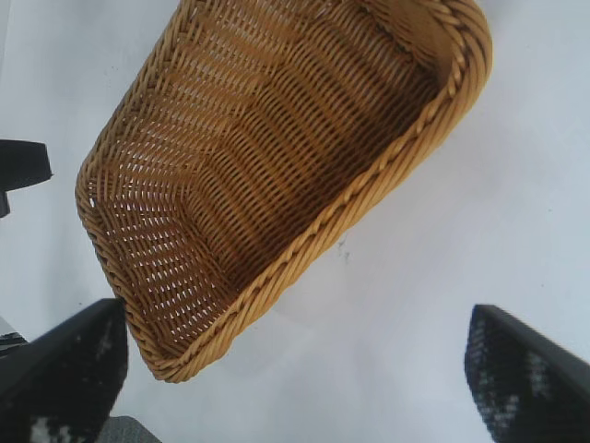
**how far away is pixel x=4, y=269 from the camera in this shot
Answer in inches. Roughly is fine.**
23 in, roughly.

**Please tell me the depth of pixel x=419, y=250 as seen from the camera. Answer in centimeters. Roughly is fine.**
Looks like 29 cm.

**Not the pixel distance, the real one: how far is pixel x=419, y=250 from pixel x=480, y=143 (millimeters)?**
Roughly 71 mm in a straight line.

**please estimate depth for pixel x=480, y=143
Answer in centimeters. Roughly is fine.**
I'd say 27 cm.

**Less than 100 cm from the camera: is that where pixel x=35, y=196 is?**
Yes

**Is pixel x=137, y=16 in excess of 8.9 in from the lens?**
Yes

